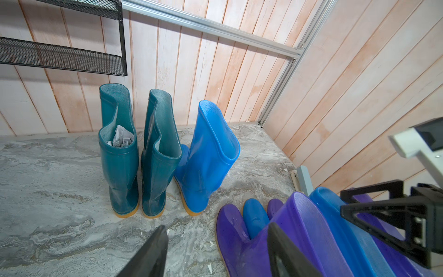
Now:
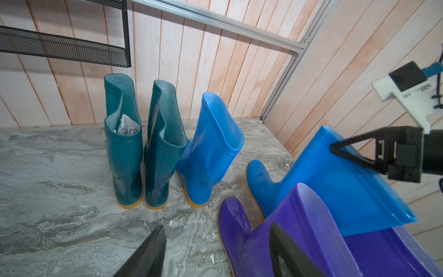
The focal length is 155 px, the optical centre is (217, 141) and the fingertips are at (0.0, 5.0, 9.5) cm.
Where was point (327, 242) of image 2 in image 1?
[324, 254]
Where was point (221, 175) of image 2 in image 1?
[218, 184]
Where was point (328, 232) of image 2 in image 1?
[325, 242]
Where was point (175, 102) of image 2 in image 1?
[171, 111]
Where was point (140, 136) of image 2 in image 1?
[135, 147]
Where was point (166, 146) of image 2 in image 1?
[160, 158]
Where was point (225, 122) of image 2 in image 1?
[221, 131]
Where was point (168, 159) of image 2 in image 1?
[163, 170]
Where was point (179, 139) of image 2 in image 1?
[174, 150]
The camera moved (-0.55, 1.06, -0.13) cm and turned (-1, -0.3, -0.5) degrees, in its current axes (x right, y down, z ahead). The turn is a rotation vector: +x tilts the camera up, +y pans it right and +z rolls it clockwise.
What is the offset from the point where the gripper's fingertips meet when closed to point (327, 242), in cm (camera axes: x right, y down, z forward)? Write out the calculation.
Same point in image 1: (324, 254)
Lens distortion: small
Without the rotation = (324, 254) rotated by (1, 0.3, 0.5) degrees = (323, 251)
Shift in y = 251 - 242 = 9 px, too small to triangulate
Depth ≈ 19.3 cm
Right of the camera ≈ 13.7 cm
Down from the camera ≈ 11.7 cm
Offset = (right, down, depth) - fingertips = (13.7, 11.7, 19.3) - (0.0, 5.0, 9.5) = (13.7, 6.7, 9.8) cm
Would the fingertips close on that exact spot? no
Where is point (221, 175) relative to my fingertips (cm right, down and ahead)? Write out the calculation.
Same point in image 1: (218, 184)
Lens distortion: small
Without the rotation = (218, 184) rotated by (1, 0.3, 0.5) degrees = (218, 181)
Shift in y = 181 - 175 = 6 px, too small to triangulate
Depth ≈ 33.4 cm
Right of the camera ≈ 0.9 cm
Down from the camera ≈ 6.8 cm
Offset = (right, down, depth) - fingertips = (0.9, 6.8, 33.4) - (0.0, 5.0, 9.5) = (0.9, 1.8, 23.9) cm
Would the fingertips close on that exact spot? no
